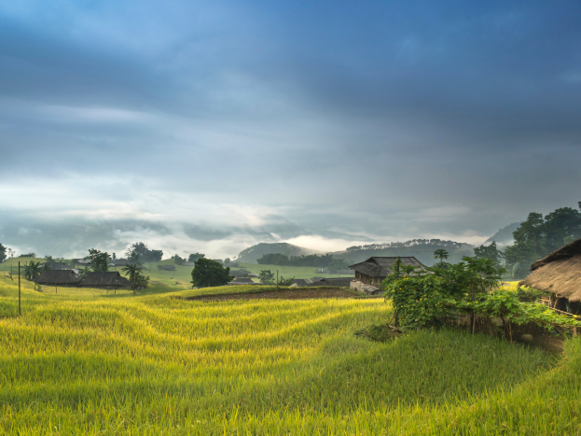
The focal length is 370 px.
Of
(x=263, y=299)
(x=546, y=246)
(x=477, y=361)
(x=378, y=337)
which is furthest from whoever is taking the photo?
(x=546, y=246)

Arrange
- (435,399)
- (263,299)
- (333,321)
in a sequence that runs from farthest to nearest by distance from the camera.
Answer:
(263,299), (333,321), (435,399)

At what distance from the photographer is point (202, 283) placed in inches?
2129

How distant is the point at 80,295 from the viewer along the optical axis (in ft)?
139

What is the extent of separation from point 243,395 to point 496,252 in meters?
78.2

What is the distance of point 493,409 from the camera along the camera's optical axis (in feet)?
15.6

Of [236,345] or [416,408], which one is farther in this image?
[236,345]

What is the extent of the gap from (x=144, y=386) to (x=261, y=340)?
5.87 metres

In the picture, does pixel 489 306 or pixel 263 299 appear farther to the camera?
pixel 263 299

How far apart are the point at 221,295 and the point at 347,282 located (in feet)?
130

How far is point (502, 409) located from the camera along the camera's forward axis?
476 centimetres

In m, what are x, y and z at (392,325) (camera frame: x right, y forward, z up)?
(3.00, 11.93, -3.40)

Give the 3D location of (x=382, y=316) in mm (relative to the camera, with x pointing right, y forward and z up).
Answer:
(3314, 14529, -3832)

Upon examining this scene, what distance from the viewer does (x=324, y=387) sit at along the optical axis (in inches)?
292

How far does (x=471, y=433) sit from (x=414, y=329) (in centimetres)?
698

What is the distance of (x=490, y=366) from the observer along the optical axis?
821 cm

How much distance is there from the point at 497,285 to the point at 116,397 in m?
9.88

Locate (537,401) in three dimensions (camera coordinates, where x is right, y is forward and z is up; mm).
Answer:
(2875, 4846, -2229)

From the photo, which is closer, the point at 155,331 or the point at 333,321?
the point at 155,331

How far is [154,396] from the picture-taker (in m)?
6.43

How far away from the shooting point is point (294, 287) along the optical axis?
3312 cm

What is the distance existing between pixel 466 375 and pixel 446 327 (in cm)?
314

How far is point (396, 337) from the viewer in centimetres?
1074
